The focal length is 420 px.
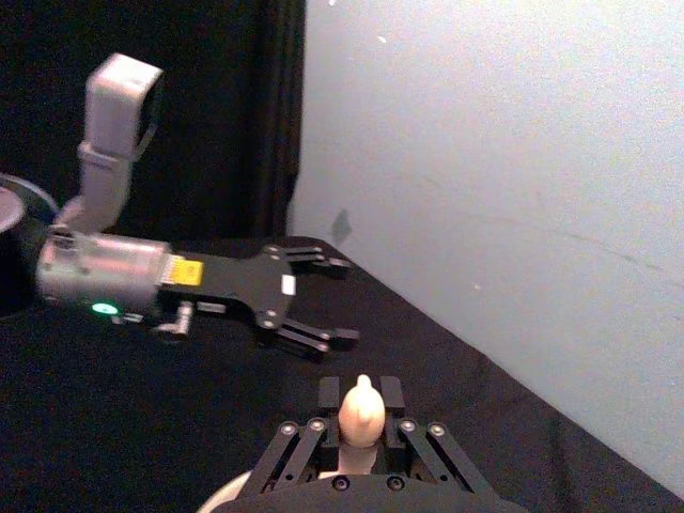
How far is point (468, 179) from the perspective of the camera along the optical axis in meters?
0.53

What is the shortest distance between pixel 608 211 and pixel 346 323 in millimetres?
320

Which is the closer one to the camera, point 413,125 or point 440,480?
point 440,480

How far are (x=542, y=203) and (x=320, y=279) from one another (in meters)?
0.35

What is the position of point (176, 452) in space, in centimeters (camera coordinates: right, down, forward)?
(-12.6, 15.1, 32.3)

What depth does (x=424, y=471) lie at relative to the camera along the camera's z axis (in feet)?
0.39

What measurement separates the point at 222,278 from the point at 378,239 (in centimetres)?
41.9

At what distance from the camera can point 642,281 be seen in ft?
1.21

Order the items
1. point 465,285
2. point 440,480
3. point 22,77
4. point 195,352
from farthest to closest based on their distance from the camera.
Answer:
point 22,77, point 465,285, point 195,352, point 440,480

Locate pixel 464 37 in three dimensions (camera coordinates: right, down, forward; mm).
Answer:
(155, -272, 518)

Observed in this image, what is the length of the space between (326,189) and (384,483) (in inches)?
30.26

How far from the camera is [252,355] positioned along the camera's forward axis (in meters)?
0.46

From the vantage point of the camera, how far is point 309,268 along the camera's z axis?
364 mm

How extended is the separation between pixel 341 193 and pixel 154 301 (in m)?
0.54

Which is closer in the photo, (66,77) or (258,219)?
(66,77)

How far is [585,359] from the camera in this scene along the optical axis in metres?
0.42

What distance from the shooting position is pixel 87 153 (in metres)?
0.22

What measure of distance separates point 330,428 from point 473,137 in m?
0.47

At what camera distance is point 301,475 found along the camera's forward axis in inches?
4.40

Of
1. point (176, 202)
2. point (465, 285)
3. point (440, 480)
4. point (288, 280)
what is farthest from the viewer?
point (176, 202)

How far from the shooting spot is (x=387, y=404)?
144mm

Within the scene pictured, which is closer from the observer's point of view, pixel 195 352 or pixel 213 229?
pixel 195 352

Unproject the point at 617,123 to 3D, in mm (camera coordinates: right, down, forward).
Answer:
(251, -121, 377)
